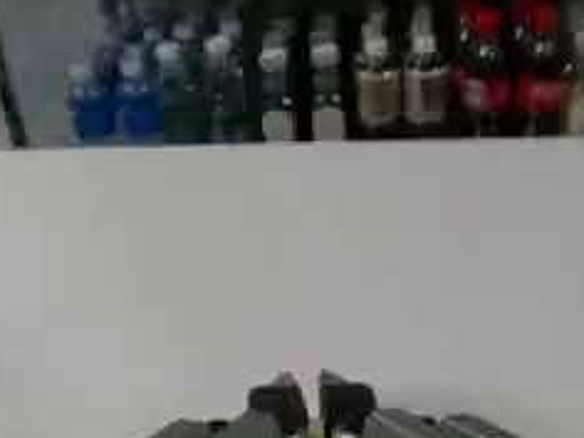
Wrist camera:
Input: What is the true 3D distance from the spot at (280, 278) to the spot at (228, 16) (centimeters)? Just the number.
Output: 100.1
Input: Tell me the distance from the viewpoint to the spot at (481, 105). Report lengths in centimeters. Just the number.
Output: 113.2
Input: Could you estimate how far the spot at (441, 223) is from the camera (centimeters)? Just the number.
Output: 35.0
